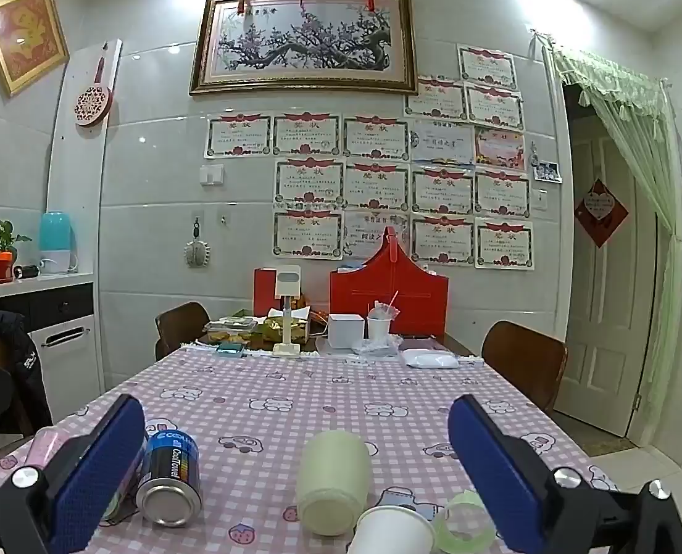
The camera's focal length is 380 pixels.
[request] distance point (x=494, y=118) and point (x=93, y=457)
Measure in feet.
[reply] 5.8 ft
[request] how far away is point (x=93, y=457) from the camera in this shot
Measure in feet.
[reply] 0.2 ft
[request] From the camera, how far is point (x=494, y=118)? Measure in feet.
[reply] 4.9 ft
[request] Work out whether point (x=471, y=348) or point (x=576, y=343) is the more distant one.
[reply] point (x=576, y=343)
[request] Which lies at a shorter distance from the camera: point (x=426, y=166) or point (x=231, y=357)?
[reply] point (x=231, y=357)
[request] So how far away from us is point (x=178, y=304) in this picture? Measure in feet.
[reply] 5.0 ft
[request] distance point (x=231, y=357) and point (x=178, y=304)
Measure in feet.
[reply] 2.4 ft
